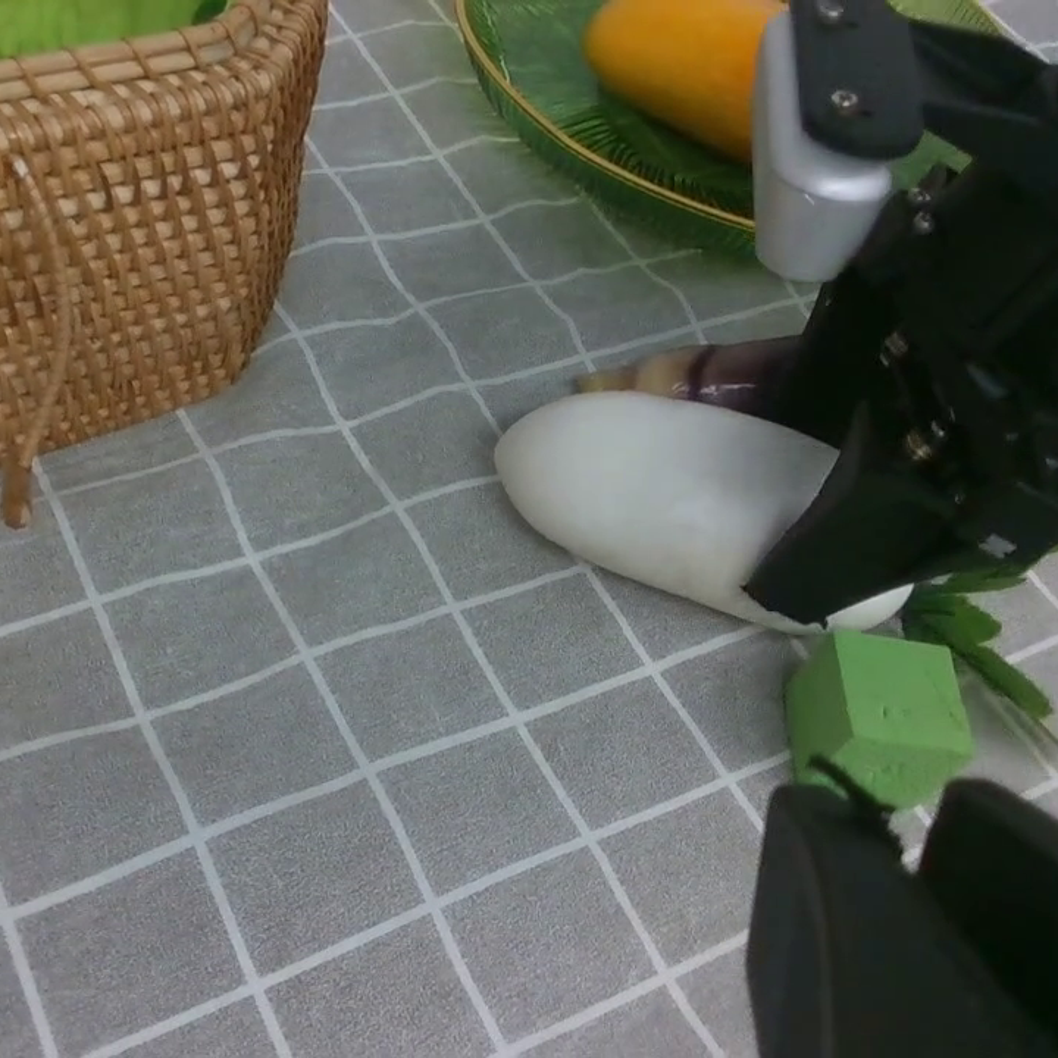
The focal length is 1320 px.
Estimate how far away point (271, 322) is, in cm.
45.9
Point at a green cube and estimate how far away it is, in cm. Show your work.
Location: (875, 713)
Edges: (785, 708), (972, 735)
Span in the image = √((972 - 785)² + (735 - 708)²) = 189 px
Actual span ≈ 5.3 cm
Depth = focal length × actual span / span in the image = 1320 × 5.3 / 189 = 37.0 cm
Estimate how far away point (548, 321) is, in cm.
48.9
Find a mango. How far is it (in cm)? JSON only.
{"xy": [676, 52], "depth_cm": 49.3}
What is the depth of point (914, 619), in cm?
40.1
